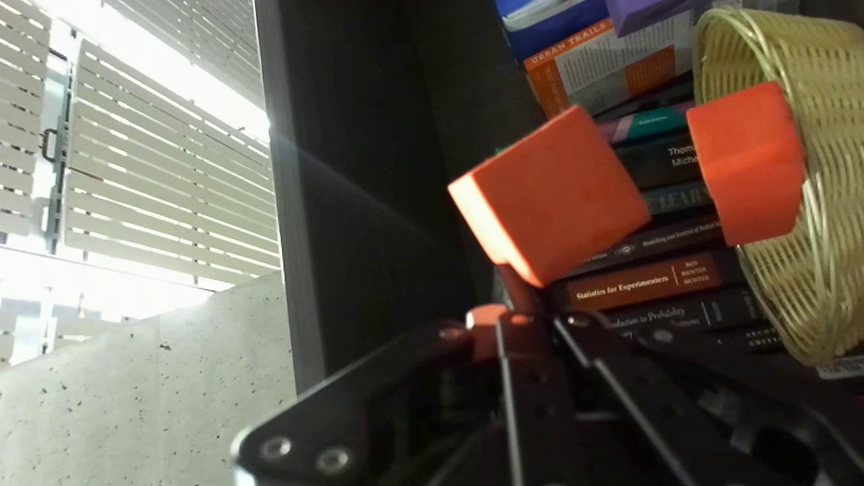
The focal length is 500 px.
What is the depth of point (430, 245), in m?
0.541
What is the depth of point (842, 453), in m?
0.087
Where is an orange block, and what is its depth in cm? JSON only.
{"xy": [550, 203], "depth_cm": 14.6}
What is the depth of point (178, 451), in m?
1.030
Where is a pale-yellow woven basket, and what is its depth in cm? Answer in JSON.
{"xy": [796, 51], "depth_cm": 24.2}
